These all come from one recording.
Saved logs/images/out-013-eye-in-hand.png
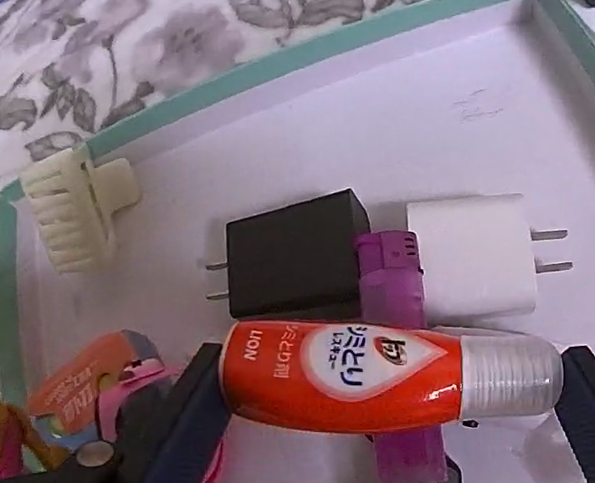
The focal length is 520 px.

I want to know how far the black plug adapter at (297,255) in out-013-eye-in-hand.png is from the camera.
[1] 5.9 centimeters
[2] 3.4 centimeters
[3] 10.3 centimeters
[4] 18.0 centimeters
[4] 18.0 centimeters
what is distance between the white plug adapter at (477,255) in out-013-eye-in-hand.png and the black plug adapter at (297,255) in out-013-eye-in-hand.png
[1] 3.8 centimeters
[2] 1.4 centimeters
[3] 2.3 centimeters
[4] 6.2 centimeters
[4] 6.2 centimeters
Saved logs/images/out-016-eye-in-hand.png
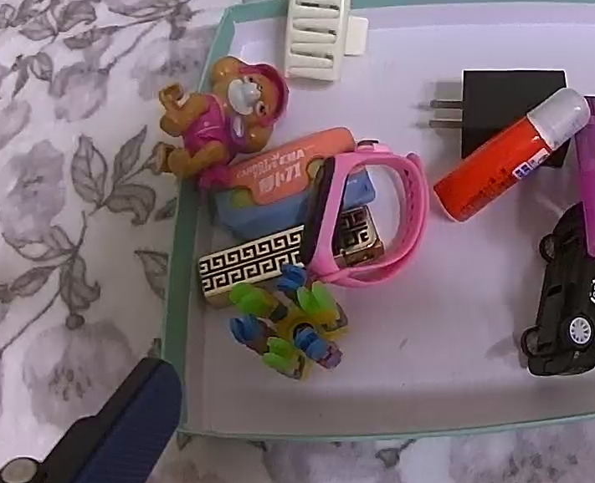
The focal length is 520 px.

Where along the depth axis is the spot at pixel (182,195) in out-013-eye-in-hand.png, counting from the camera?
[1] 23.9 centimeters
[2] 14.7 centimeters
[1] 23.9 centimeters
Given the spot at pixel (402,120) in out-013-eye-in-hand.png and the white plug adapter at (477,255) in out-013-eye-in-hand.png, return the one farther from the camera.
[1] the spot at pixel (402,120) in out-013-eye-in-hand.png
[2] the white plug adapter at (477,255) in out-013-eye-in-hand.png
[1] the spot at pixel (402,120) in out-013-eye-in-hand.png
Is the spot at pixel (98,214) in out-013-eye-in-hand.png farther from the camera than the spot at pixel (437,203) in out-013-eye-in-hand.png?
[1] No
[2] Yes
[2] Yes
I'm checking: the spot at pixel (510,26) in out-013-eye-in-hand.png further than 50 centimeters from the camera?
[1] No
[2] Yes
[1] No
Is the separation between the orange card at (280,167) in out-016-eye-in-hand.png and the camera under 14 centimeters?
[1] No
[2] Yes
[1] No
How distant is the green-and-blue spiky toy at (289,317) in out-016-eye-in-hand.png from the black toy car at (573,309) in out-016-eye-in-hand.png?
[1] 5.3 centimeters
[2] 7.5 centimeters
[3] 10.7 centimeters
[3] 10.7 centimeters
